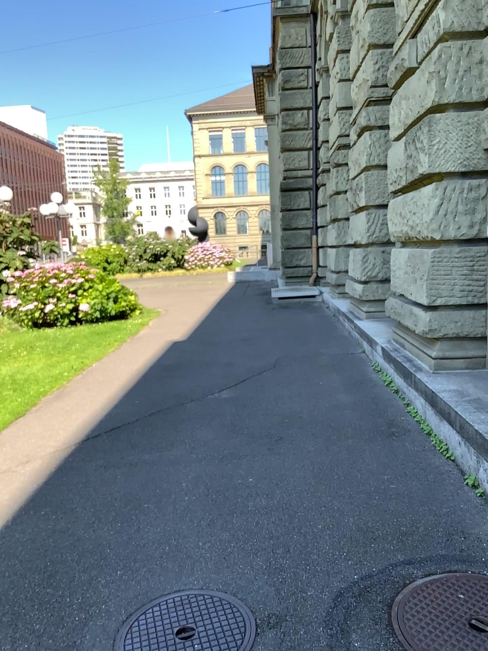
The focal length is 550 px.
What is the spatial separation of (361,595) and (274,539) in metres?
0.59

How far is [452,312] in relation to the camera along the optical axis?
14.1 ft

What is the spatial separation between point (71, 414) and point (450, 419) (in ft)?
10.6

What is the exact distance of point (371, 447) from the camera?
12.6 ft

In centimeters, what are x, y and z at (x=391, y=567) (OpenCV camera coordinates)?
(67, 111, 244)

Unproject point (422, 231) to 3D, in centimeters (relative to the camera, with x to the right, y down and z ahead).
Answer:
(151, -73, 460)

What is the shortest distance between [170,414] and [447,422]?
2.33 meters

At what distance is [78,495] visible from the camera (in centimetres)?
335

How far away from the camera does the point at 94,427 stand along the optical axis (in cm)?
465

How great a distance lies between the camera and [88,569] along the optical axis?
2590mm

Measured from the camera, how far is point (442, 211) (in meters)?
4.32

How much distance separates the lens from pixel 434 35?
4.38 meters

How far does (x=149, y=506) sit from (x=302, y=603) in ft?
4.01

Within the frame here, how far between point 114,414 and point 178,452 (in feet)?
3.93

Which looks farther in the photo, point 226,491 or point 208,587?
point 226,491

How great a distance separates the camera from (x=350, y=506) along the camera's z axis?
303 centimetres

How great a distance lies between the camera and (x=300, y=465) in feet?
11.9

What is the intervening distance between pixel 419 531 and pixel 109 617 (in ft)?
5.00

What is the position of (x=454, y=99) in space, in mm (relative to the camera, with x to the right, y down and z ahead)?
(1627, -1681, 4184)

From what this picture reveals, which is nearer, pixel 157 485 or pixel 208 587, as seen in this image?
pixel 208 587
